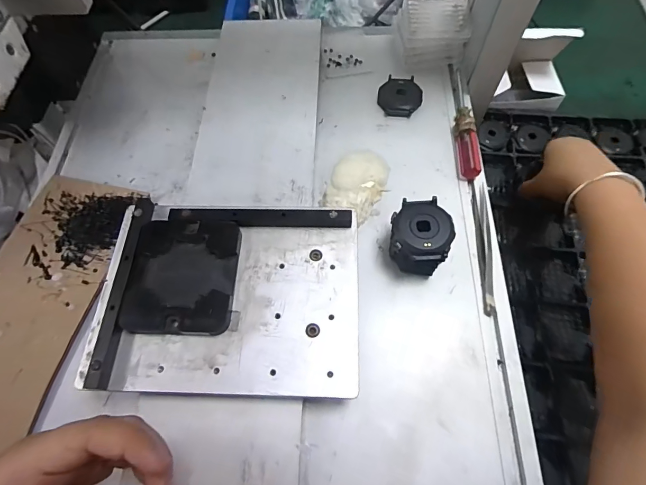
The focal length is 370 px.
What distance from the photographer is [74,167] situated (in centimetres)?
39.6

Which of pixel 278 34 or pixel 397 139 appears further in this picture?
pixel 278 34

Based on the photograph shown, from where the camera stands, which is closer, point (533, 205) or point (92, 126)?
point (92, 126)

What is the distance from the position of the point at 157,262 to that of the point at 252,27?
0.317 meters

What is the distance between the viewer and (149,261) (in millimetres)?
293

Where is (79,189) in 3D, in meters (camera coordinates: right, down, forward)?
(-0.246, -0.054, 0.373)

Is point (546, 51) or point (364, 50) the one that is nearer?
point (364, 50)

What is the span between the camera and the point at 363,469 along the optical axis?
26.8 cm

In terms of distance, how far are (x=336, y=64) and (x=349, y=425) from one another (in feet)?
1.270

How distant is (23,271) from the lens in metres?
0.337

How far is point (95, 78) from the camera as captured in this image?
0.455 m

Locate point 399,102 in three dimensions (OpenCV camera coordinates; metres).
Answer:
(0.085, -0.154, 0.409)

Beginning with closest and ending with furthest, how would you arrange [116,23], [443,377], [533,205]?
[443,377]
[533,205]
[116,23]

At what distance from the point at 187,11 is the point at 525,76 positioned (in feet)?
2.097

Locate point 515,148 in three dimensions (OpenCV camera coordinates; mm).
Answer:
(270, -132, 522)

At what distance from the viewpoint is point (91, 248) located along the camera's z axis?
0.342 meters

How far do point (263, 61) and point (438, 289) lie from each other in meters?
0.311

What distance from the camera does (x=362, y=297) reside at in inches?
12.41

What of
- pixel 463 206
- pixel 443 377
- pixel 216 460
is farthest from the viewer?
pixel 463 206

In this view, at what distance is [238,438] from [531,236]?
41.6 centimetres

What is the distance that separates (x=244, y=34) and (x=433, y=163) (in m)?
0.271

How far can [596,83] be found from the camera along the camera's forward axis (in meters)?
0.575

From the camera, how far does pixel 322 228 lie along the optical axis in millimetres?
306
